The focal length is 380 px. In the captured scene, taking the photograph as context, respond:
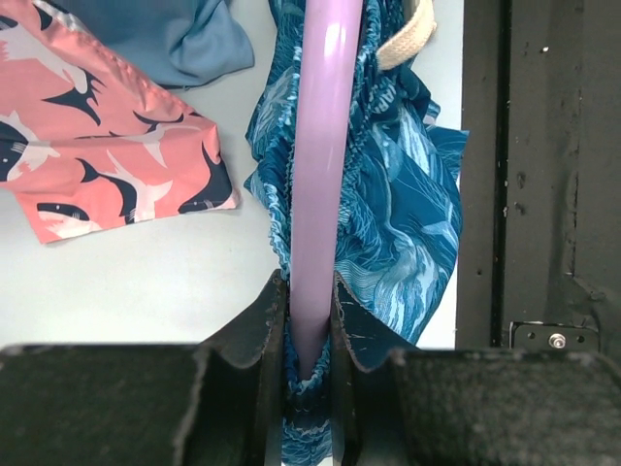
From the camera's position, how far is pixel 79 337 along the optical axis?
19.54 inches

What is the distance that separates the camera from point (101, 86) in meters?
0.311

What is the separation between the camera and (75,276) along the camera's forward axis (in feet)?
1.632

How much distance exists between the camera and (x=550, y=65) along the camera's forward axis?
35.3 cm

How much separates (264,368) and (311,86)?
0.188ft

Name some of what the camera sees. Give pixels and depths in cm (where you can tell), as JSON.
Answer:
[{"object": "hanger", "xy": [321, 146]}, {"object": "shorts", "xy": [408, 214], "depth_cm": 20.7}]

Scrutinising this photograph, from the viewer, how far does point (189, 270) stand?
1.486ft

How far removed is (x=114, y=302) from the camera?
18.93 inches

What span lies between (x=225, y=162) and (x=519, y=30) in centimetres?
33.1

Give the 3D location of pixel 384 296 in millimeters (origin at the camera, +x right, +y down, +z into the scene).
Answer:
(34, 29, 184)

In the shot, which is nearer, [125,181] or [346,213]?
[346,213]

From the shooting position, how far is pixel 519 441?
0.098 feet

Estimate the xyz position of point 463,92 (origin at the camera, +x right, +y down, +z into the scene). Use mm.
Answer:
(150, -144, 379)

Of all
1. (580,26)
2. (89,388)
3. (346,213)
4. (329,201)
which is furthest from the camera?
(580,26)

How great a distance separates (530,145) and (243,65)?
0.313m

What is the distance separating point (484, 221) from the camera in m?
0.378

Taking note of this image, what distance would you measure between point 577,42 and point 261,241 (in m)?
0.365

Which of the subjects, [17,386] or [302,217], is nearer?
[17,386]
